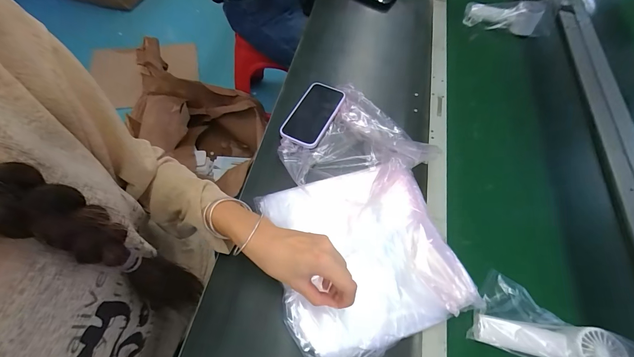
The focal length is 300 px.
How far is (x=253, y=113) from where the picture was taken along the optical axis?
3.752 ft

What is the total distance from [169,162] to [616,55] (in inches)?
66.35

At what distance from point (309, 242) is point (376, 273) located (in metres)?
0.117

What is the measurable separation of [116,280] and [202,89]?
3.466 ft

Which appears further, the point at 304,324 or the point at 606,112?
the point at 606,112

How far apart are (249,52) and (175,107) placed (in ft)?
1.309

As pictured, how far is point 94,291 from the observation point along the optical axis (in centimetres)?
26.1

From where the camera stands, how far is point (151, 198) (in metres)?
0.383

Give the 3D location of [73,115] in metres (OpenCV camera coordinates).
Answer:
(-0.228, -0.059, 0.278)

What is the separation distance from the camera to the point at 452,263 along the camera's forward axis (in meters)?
0.413

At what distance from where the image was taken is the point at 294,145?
1.753 feet

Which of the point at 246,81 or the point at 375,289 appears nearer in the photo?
the point at 375,289

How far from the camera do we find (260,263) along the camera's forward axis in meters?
0.340

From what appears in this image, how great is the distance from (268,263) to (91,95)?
0.811 feet

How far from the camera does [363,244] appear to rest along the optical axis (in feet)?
1.351

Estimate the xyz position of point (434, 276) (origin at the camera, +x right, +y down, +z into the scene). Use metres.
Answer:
(0.161, 0.135, 0.405)

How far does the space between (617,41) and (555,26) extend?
30.39 inches

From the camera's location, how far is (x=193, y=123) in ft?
4.102

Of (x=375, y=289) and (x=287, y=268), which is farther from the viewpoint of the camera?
(x=375, y=289)

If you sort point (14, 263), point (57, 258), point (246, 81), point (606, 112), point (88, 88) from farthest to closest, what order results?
point (246, 81)
point (606, 112)
point (88, 88)
point (57, 258)
point (14, 263)

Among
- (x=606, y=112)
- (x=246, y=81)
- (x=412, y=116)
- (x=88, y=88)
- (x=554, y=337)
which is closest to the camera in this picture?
(x=88, y=88)

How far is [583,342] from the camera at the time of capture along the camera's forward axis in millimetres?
359

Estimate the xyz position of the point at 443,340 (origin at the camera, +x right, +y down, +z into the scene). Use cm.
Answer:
(16.7, 21.4, 39.0)
